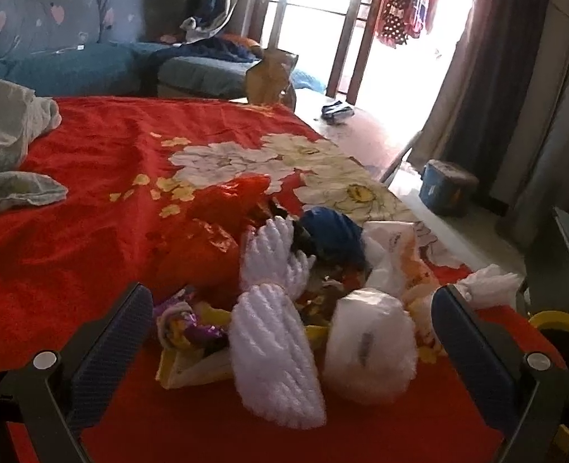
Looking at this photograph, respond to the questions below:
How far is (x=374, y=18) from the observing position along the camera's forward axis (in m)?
2.163

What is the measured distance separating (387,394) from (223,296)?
127 millimetres

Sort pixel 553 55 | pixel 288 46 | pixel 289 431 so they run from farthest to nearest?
1. pixel 288 46
2. pixel 553 55
3. pixel 289 431

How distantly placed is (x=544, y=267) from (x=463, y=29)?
4.889ft

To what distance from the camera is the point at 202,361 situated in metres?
0.186

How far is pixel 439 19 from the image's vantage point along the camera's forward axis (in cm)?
229.9

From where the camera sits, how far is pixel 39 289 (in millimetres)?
209

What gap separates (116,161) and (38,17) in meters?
2.378

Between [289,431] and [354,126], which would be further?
[354,126]

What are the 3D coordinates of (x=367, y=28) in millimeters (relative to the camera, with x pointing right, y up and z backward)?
(631, 1525, -2216)

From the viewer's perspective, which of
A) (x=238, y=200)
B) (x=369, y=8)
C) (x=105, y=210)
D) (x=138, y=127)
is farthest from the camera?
(x=369, y=8)

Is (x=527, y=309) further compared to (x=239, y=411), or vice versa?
(x=527, y=309)

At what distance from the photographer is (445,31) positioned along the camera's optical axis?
7.457 feet

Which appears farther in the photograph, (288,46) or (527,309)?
(288,46)

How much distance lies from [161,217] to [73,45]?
101.20 inches

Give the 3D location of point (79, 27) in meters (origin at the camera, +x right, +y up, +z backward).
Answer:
(-1.597, 1.492, -1.918)

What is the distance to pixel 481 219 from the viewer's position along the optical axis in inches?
74.93

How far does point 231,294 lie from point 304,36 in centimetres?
281.5

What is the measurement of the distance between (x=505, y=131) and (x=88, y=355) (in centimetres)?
230.7

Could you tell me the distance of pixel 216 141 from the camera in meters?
0.522

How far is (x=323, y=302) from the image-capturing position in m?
0.226

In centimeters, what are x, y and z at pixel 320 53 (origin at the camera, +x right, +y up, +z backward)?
(29.1, 143.5, -250.4)

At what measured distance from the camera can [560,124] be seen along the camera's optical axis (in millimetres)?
1359
